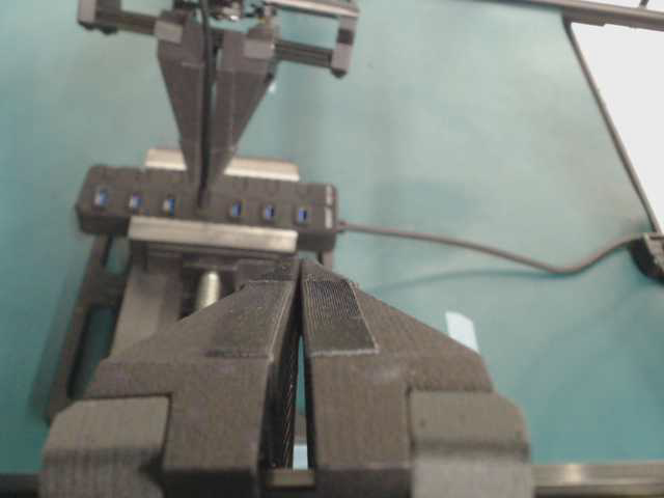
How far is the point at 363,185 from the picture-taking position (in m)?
0.508

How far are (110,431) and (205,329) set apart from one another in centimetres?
2.6

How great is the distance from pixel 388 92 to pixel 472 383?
1.738 ft

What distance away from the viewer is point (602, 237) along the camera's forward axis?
1.667 feet

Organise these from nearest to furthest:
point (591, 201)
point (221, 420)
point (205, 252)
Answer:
point (221, 420) → point (205, 252) → point (591, 201)

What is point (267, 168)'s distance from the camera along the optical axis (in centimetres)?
43.8

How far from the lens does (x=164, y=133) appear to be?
0.514m

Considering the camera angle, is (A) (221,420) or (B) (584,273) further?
(B) (584,273)

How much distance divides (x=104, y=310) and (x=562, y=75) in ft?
1.602

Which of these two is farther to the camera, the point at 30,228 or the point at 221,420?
the point at 30,228

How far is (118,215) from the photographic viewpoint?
388mm

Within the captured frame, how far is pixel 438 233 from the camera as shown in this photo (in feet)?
1.603

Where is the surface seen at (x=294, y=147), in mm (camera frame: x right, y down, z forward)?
(-21, -77, 524)

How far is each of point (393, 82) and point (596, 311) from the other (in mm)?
270

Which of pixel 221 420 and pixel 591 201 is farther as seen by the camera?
pixel 591 201

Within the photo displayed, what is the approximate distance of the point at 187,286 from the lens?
40.0 cm

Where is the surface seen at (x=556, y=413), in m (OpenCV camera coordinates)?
(0.145, 0.103, 0.403)

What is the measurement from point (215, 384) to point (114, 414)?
0.040 feet

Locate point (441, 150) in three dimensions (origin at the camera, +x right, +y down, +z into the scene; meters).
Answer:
(0.101, -0.078, 0.547)

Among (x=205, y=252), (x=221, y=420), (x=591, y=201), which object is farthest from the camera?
(x=591, y=201)

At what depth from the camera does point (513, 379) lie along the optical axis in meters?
0.414

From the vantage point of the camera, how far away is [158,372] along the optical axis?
84 millimetres
